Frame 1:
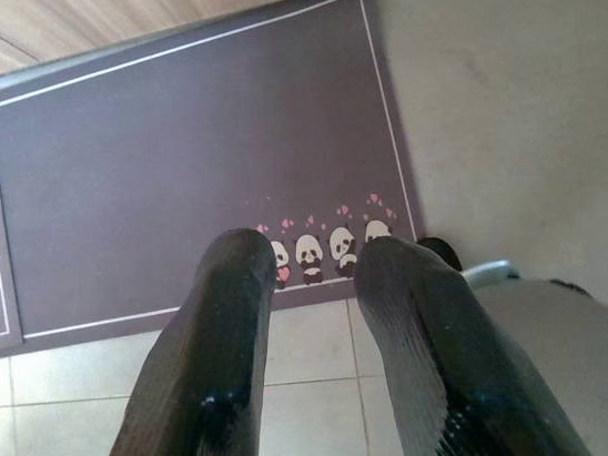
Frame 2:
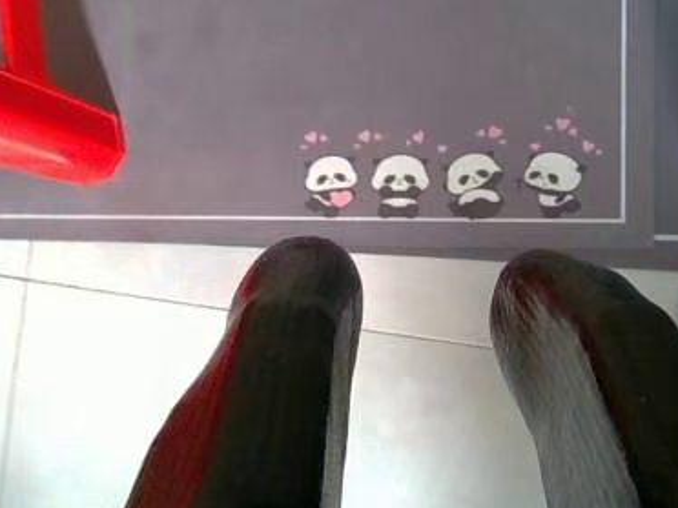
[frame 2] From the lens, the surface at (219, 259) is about 31.3 inches away.
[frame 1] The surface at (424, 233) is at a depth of 26.4 inches.
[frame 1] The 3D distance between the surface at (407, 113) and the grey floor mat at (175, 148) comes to 14.7 inches.
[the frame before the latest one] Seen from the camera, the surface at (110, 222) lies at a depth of 30.0 inches.
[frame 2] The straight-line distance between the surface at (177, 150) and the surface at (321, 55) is 7.4 inches.
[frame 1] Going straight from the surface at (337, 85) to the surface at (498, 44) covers 9.3 inches.
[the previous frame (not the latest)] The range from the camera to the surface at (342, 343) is 27.0 inches.
